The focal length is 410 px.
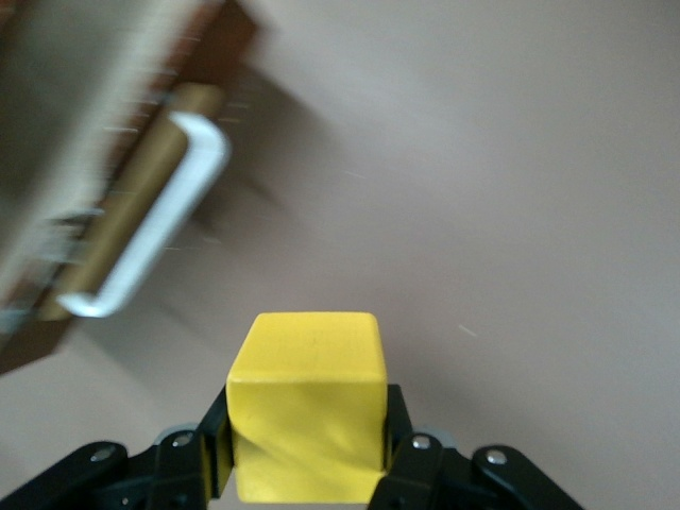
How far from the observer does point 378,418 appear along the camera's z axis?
12.9 centimetres

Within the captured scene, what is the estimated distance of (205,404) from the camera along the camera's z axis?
1.493 feet

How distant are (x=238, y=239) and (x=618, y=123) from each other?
14.73 inches

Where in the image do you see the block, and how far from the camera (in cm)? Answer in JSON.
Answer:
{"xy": [308, 420], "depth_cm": 12.9}

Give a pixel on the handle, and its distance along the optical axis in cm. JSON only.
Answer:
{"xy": [159, 223], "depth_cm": 27.8}

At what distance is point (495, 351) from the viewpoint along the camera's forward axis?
397 mm

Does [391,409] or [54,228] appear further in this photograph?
[54,228]

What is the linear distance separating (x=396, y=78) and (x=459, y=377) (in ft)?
0.975

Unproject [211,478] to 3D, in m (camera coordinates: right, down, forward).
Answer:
(-0.038, 0.065, 0.120)

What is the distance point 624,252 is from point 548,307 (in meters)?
0.082

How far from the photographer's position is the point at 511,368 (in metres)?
0.396

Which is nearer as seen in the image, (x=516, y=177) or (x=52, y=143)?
(x=516, y=177)

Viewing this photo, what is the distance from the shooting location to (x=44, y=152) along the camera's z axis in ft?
1.433

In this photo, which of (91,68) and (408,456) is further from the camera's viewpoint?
(91,68)

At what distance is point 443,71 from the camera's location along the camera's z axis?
0.382 meters

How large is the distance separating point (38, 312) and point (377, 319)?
290 mm

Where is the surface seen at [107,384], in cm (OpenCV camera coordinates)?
(-27.4, 14.9, 47.6)

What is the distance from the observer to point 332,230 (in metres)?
0.414

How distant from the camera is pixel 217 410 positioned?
0.439 ft
